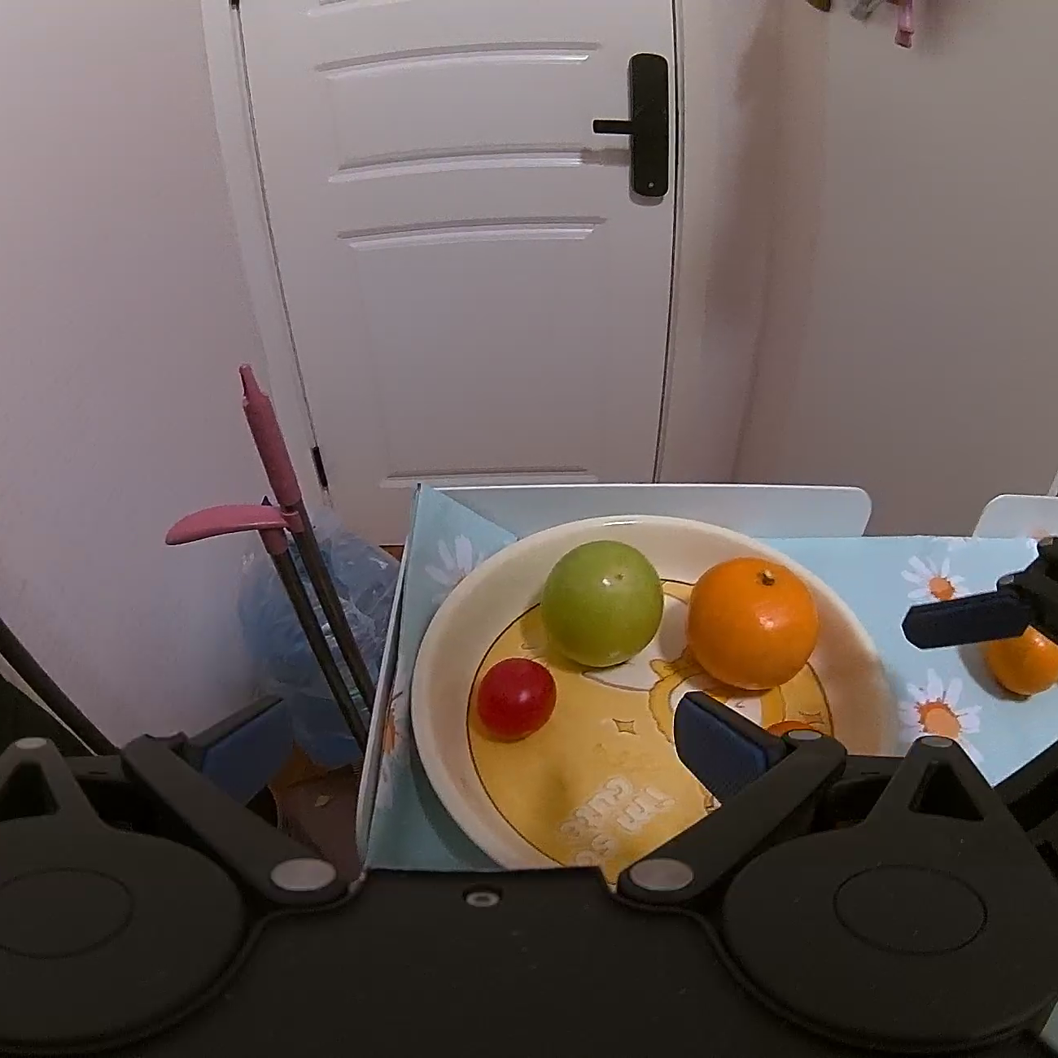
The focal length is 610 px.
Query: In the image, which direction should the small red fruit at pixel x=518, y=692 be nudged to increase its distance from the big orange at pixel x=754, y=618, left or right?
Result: left
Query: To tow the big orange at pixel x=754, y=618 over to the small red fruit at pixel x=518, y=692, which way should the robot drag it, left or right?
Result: left
